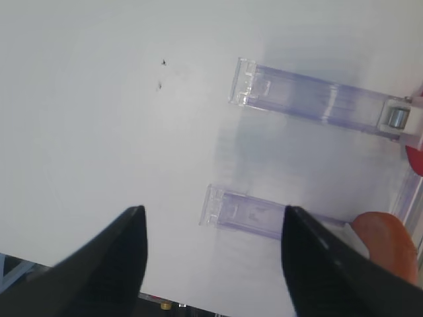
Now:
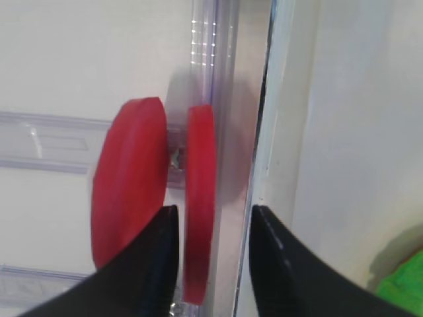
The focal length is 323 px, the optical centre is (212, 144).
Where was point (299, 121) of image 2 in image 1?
out of view
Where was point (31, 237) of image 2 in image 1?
[281, 173]
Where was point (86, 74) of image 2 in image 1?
[375, 58]
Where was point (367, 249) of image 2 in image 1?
out of view
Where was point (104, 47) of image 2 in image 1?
[393, 43]
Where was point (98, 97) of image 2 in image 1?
[376, 74]
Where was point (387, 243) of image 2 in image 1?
out of view
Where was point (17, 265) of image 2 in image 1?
[258, 195]
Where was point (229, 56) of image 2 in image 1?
out of view
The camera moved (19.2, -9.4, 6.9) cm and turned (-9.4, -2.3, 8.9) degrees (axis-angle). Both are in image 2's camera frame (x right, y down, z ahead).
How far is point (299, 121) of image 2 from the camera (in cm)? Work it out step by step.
Same point in image 1: out of view, so can't triangulate
Estimated depth ≈ 17.2 cm
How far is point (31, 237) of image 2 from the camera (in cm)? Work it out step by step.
Same point in image 1: (281, 173)
Lens distortion: small
With the camera's turn undone = (281, 173) rotated by (9.4, 2.3, -8.9) degrees = (294, 108)
Shift in x = 294 − 31 = 263 px
Pixels from centre = 294 − 212 = 82 px
Depth = (focal length × move right − pixels from centre × move ahead) / shift = (323 × 19.2 − 82 × 6.9) / 263 = (6201.6 − 565.8) / 263 = 5635.8 / 263 = 21.4 cm
